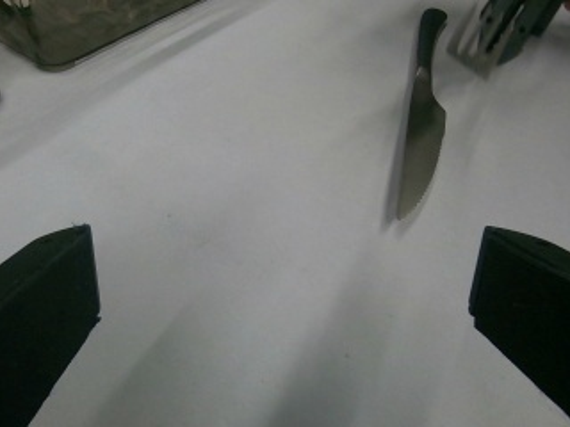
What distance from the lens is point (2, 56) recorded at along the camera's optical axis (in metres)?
0.181

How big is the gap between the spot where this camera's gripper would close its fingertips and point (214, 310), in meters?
0.037

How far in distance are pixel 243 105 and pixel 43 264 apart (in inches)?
5.87

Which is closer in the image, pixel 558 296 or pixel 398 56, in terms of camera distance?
pixel 558 296

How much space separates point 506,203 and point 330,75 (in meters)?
0.117

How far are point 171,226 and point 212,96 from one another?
3.30 inches

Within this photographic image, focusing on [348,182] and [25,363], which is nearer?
[25,363]

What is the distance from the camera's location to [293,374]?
12.2 cm

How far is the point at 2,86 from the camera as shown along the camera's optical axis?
0.555 ft

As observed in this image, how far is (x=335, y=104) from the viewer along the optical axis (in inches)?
8.49

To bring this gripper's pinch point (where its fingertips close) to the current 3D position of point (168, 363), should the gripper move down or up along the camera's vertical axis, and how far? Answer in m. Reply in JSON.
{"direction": "down", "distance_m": 0.038}

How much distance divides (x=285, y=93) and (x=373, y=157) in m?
0.060

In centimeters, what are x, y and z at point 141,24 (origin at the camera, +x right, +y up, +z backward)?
(-8.2, 10.9, -21.4)

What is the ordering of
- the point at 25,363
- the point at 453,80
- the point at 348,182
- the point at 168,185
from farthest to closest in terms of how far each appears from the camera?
the point at 453,80 → the point at 348,182 → the point at 168,185 → the point at 25,363

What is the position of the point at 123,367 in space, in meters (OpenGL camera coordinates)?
(-0.048, -0.046, -0.111)

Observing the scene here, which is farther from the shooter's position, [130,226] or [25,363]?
[130,226]

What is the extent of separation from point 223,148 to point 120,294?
0.081 meters

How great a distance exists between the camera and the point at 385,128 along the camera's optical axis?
211 millimetres

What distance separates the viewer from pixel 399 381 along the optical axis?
0.129 metres

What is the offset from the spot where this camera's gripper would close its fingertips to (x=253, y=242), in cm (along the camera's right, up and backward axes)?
(-1.1, -0.4, -3.5)

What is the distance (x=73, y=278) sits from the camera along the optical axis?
0.072 metres

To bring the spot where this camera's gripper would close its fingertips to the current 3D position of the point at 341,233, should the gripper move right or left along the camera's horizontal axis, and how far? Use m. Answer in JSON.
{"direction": "right", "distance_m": 0.024}

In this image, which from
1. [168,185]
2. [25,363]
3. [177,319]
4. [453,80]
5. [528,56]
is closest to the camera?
[25,363]

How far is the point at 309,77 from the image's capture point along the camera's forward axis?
8.88 inches

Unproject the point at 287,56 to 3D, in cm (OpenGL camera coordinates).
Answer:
(0.1, 9.6, -23.5)

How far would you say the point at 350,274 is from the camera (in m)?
0.149

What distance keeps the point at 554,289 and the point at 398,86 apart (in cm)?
19.6
